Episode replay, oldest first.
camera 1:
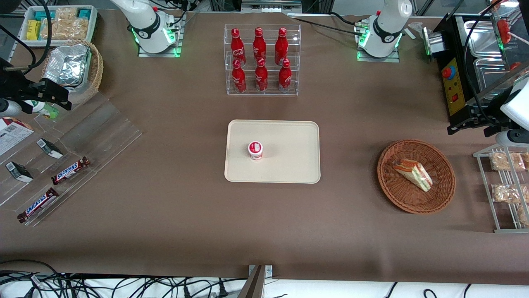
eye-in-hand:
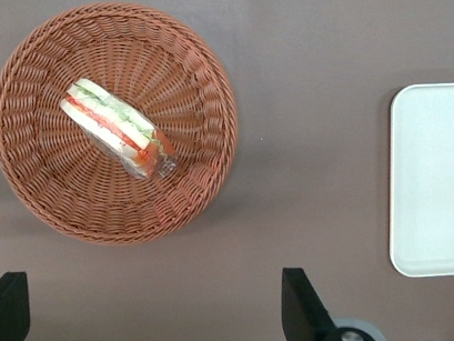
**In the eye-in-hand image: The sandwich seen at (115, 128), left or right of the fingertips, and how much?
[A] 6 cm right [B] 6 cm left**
[B] 6 cm left

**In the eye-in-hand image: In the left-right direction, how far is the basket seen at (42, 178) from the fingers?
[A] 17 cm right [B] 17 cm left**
[B] 17 cm left

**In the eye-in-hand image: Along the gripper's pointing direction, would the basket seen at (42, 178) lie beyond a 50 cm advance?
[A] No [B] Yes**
[A] No

